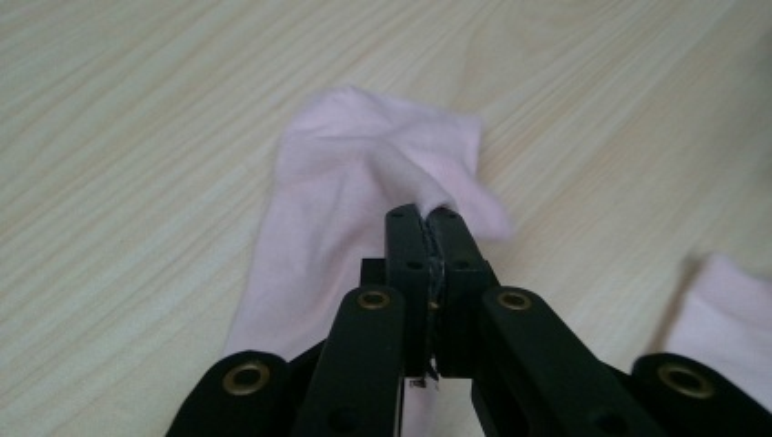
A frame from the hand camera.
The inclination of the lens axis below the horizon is 70 degrees.
